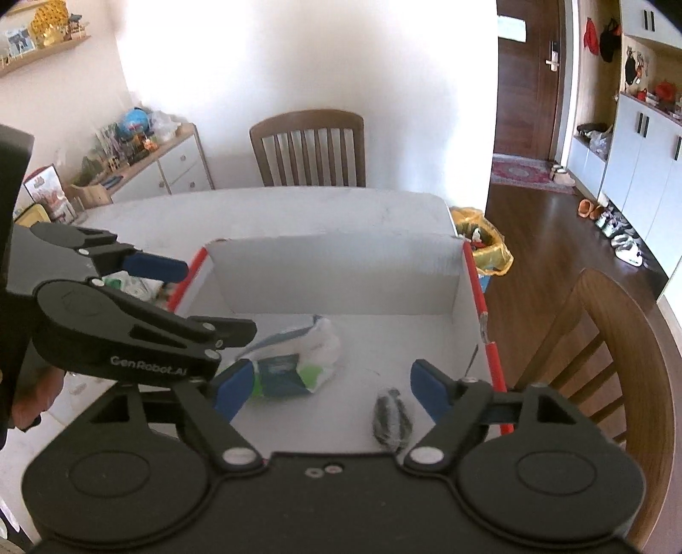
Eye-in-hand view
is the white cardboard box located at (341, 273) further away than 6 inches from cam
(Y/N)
Y
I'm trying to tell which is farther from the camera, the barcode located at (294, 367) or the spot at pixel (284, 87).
The spot at pixel (284, 87) lies farther out.
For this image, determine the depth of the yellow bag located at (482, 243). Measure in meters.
Around 1.207 meters.
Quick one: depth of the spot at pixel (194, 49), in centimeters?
I'd say 93.7 centimeters.
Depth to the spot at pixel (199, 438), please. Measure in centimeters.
It's roughly 6.4 centimeters from the lens.
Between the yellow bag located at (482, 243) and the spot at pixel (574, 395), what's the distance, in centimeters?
93.2 centimeters
